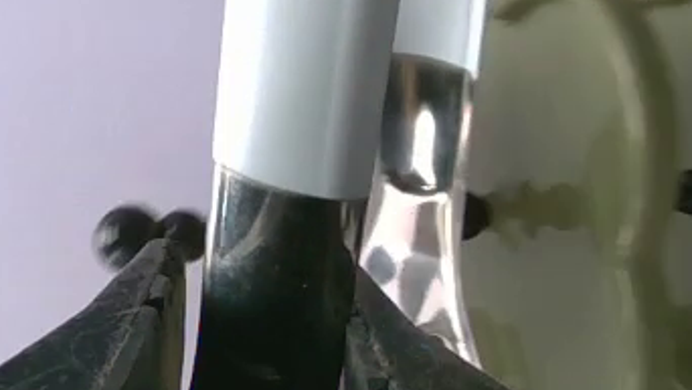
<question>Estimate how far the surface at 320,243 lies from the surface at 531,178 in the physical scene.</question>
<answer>It's about 0.294 m.</answer>
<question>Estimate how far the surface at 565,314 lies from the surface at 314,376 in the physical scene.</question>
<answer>It's about 0.296 m.</answer>
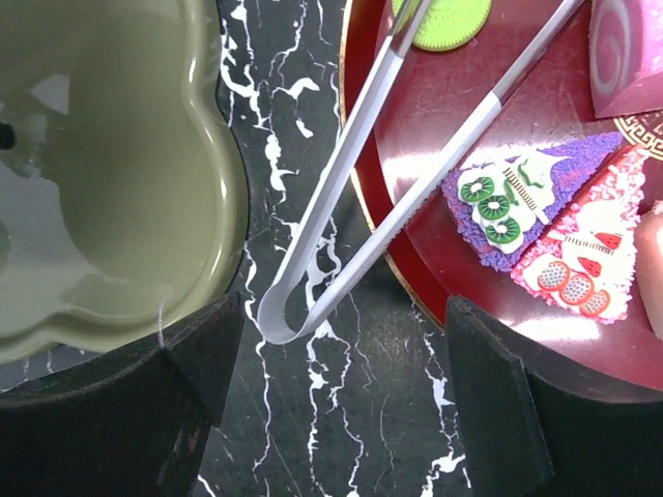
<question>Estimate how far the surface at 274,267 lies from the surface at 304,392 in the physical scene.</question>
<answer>It's about 0.071 m.</answer>
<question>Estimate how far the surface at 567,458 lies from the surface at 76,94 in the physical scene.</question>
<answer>It's about 0.287 m.</answer>
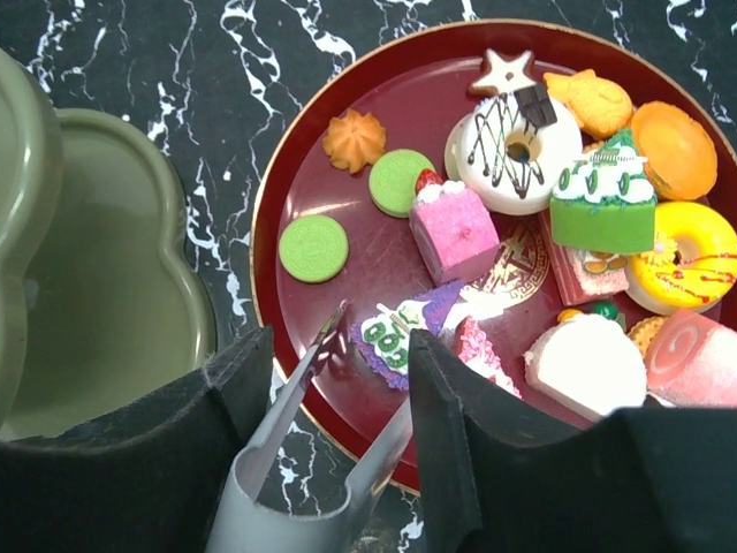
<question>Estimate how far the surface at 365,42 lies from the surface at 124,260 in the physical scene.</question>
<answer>It's about 0.226 m.</answer>
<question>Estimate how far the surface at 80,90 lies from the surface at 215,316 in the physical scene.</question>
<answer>It's about 0.202 m.</answer>
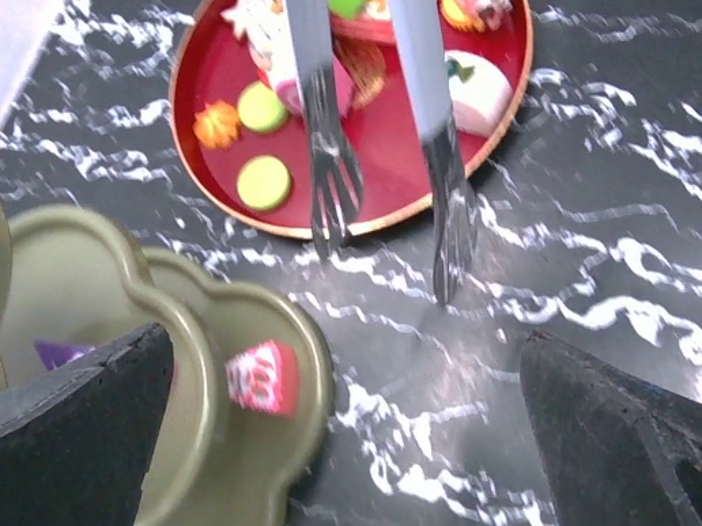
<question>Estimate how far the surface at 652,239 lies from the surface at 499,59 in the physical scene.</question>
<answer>It's about 0.179 m.</answer>
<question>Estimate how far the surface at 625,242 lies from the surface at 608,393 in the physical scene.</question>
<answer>It's about 0.328 m.</answer>
